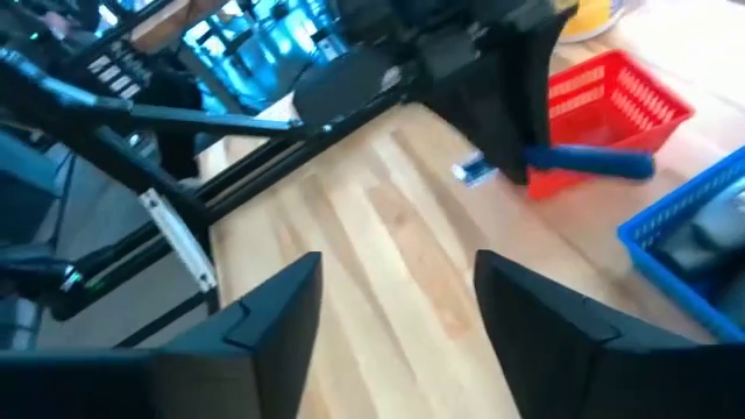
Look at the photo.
Operator: To end up at the handle located at x=580, y=157, does the red basket located at x=614, y=109 have to move farther from the camera or closer to it?
Robot: closer
Operator: Does the distance from the fingertips to the blue basket located at x=655, y=221, in a straight line, come to more than 20 centimeters?
Robot: yep
Operator: Is the handle located at x=580, y=157 left or right of the fingertips from this viewpoint?
Robot: right
Operator: Does the gripper lie to the left of the red basket located at x=614, y=109?
Robot: yep
Operator: To narrow the gap to the handle located at x=580, y=157, which vertical direction should the gripper move in the picture?
Robot: up
Operator: which way does the red basket located at x=614, y=109 move in the image to get to the blue basket located at x=655, y=221, up or down?
Robot: down
